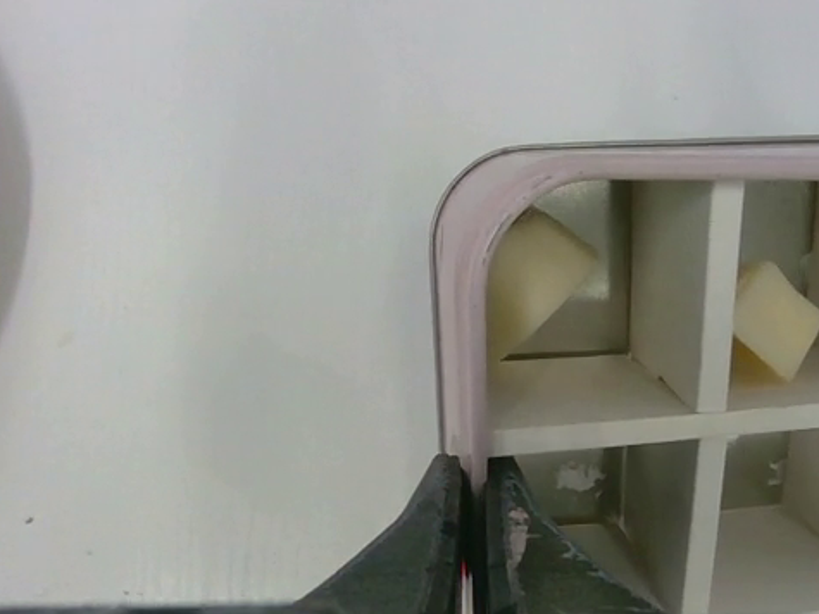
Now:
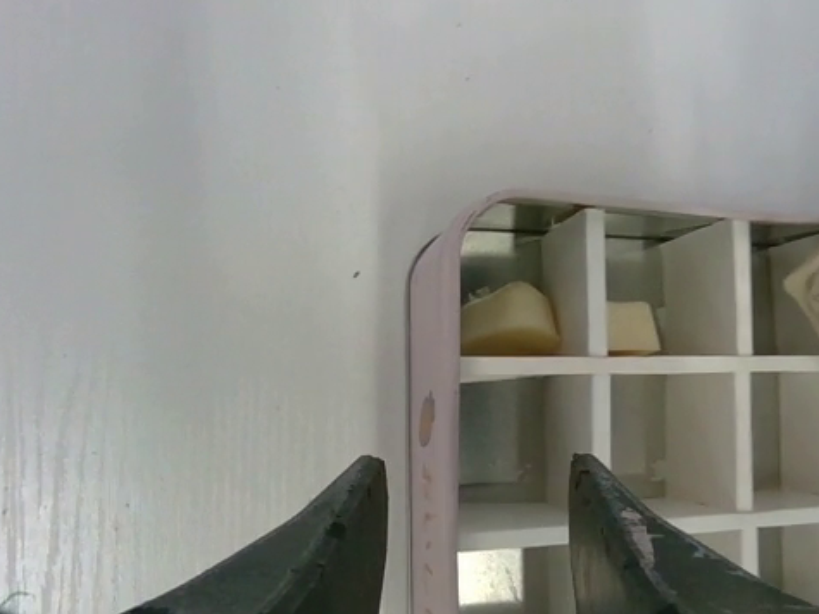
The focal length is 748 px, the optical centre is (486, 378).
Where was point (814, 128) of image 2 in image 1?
out of view
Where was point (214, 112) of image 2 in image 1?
[368, 266]
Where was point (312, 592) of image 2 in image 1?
on the gripper
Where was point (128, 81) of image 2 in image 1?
[302, 251]
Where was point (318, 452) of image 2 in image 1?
hidden
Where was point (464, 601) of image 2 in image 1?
out of view
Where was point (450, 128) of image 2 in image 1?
hidden
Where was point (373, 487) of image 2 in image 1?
on the gripper
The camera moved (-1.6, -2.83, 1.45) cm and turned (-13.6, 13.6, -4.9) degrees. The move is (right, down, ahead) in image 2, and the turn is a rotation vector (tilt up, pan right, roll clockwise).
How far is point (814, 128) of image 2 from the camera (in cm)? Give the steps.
In image 1: out of view, so can't triangulate
Depth by eye: about 28.7 cm
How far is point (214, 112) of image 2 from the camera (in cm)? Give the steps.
In image 1: (368, 266)
Lens distortion: small
Corrected for the turn = (368, 266) rotated by (13.6, -13.6, 4.9) degrees = (179, 38)
Shift in y = 38 - 112 = -74 px
Pixels from centre = 38 - 378 = -340 px
Depth = (focal length * move down - pixels from centre * move ahead) / shift = (748 * (-2.83) - (-340) * 1.45) / (-74) = (-2116.84 - (-493)) / (-74) = -1623.84 / (-74) = 21.9 cm
